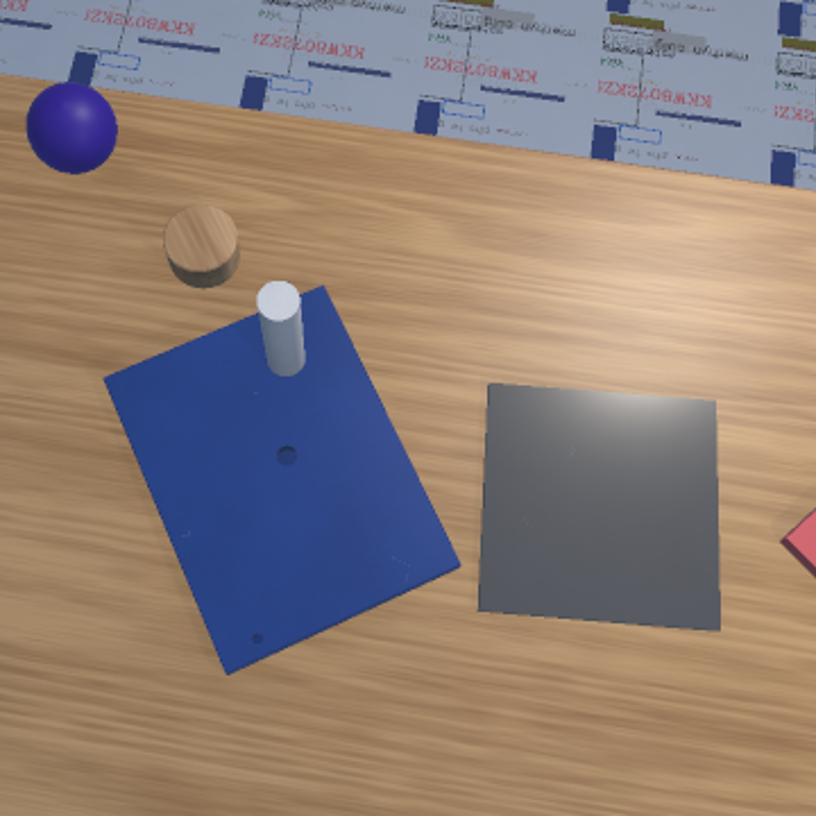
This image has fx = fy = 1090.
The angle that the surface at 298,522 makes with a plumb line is 90 deg.
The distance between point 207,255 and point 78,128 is 8.3 cm.
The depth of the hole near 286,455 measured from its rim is 0.7 cm.
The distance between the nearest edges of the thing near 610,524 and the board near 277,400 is 0.9 cm.
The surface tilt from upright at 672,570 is 90 deg.
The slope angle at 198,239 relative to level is 0 deg.
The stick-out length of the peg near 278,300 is 6.9 cm.
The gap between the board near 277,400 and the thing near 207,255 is 2.4 cm.
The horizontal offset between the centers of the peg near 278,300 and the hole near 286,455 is 4.6 cm.
